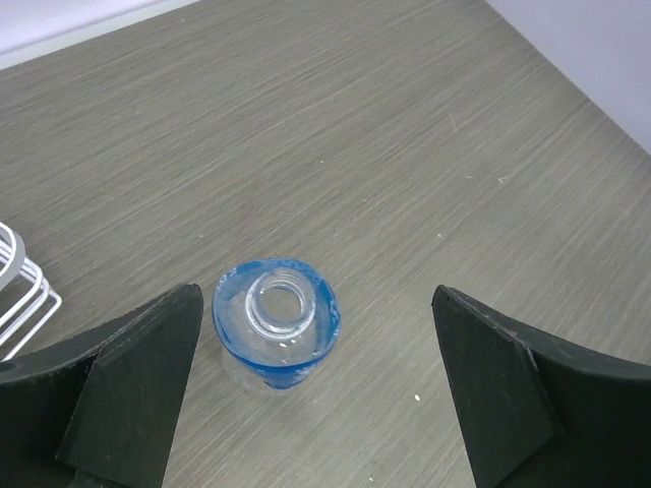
Question: the depth at point (x=526, y=231)?
a) 47.2 cm
b) 89.2 cm
Answer: a)

Question: From the camera's point of view, which is nearer: point (x=279, y=297) or point (x=149, y=202)?
a) point (x=279, y=297)
b) point (x=149, y=202)
Answer: a)

Question: Looking at this photo, what's the depth of point (x=253, y=203)?
a) 16.9 cm
b) 10.9 cm
c) 40.7 cm
d) 26.2 cm
Answer: c)

Question: what is distance of point (x=373, y=375) to the camera
a) 36.8 cm
b) 24.2 cm
c) 15.9 cm
Answer: a)

Question: Give the range difference of point (x=362, y=215) relative to point (x=317, y=316).
a) 44.0 cm
b) 23.8 cm
Answer: b)

Question: Between point (x=149, y=202) and point (x=253, y=203), what's the distance?
a) 17.1 cm
b) 3.4 cm
c) 10.0 cm
d) 5.8 cm
Answer: c)

Question: Give an estimate of the distance between point (x=362, y=215) and point (x=279, y=297).
a) 45.6 cm
b) 26.3 cm
c) 15.2 cm
Answer: b)

